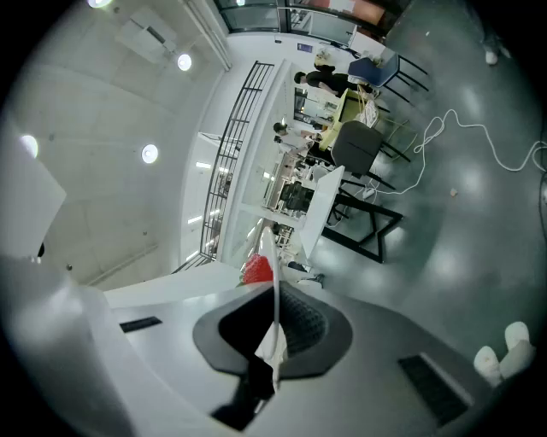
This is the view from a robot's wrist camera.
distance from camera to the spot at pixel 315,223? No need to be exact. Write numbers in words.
one hundred two centimetres
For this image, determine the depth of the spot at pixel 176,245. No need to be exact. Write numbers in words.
four hundred seventy-one centimetres
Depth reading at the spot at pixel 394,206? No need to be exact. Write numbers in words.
one hundred four centimetres
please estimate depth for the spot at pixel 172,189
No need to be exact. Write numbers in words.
four hundred centimetres
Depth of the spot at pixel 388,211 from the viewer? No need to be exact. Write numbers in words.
ninety-two centimetres
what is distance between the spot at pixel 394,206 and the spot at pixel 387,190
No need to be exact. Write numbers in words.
twenty-seven centimetres
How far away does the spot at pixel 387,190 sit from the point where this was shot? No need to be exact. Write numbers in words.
one hundred nineteen centimetres
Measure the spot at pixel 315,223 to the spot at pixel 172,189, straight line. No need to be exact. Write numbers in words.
five hundred twenty-eight centimetres
